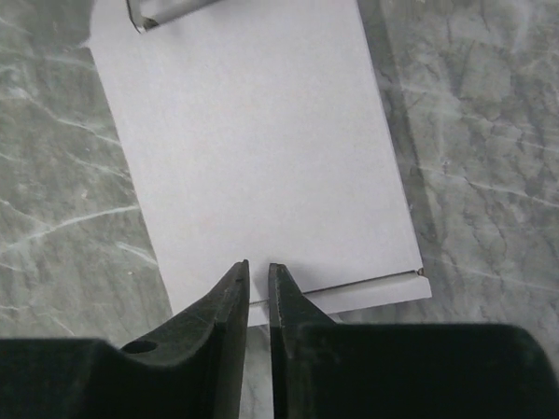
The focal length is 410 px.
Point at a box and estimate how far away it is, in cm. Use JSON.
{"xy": [264, 139], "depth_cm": 15.1}
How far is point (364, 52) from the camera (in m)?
0.14
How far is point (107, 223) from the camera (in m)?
0.20
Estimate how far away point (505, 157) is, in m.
0.16
